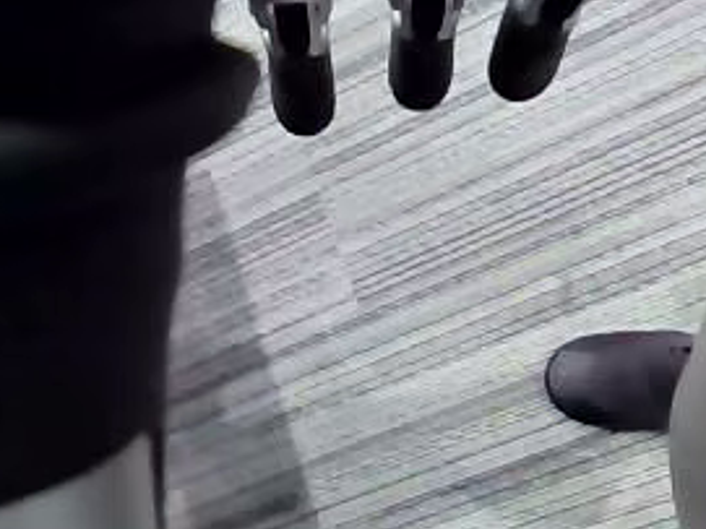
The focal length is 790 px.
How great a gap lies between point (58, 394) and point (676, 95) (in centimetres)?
63.5

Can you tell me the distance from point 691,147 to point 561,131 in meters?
0.098

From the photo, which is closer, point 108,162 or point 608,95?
point 108,162

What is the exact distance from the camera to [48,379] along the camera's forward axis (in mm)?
65

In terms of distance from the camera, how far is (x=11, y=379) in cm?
6.3

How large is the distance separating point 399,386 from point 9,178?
0.597m

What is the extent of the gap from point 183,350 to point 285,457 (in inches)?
5.39

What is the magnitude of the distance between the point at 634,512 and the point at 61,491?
57.8cm

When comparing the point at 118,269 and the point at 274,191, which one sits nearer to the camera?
the point at 118,269

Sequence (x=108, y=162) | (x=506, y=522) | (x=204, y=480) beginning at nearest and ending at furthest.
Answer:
(x=108, y=162) → (x=506, y=522) → (x=204, y=480)

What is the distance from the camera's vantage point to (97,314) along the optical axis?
0.066 meters

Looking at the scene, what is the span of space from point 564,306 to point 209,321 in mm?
306

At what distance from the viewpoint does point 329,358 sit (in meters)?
0.663

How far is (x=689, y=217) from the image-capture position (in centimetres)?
60.3

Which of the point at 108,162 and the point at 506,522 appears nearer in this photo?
the point at 108,162

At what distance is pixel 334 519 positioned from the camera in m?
0.635

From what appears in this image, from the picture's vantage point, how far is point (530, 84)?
0.179m

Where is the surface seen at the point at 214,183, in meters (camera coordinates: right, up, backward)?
(-0.129, 0.075, -0.731)

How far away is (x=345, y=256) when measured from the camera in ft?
2.223

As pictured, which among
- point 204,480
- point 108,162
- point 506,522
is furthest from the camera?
point 204,480

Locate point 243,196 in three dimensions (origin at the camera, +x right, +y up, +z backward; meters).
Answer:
(-0.101, 0.062, -0.719)

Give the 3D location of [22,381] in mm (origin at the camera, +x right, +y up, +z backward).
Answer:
(-27, -10, -64)

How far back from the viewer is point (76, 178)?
0.059m
